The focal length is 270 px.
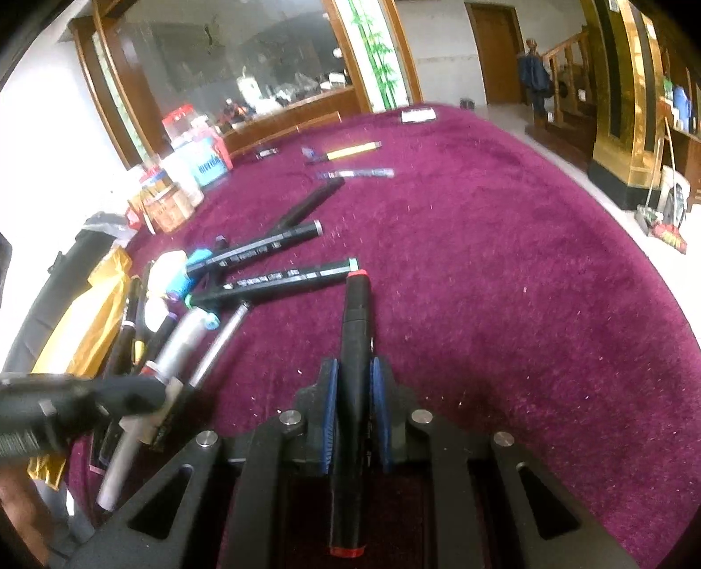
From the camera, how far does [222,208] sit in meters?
0.427

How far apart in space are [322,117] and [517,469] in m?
1.352

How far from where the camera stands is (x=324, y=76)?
1058mm

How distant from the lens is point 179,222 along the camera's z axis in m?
0.447

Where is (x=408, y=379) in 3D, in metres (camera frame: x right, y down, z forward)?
(0.030, 0.049, 0.132)

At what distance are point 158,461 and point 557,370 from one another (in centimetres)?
25.6

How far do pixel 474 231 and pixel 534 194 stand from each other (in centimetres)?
9.8

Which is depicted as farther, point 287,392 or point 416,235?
point 416,235

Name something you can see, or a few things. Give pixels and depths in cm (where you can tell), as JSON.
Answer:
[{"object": "yellow pen", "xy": [349, 152], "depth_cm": 43.3}, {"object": "purple cloth", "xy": [504, 285], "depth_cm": 15.5}, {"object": "striped pen", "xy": [358, 174], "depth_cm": 34.6}, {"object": "yellow bag", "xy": [92, 307]}]

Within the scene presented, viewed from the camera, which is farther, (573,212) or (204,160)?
(204,160)

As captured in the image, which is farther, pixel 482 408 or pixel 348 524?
pixel 482 408

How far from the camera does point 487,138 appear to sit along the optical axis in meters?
0.352

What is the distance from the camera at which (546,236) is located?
0.567 ft

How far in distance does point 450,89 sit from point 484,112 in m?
0.696

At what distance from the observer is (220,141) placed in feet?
1.896

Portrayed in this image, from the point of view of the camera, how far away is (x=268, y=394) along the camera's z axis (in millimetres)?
149

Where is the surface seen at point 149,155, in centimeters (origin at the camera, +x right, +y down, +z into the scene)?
(-121.3, -79.9, 117.6)

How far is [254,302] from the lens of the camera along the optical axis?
0.699 feet
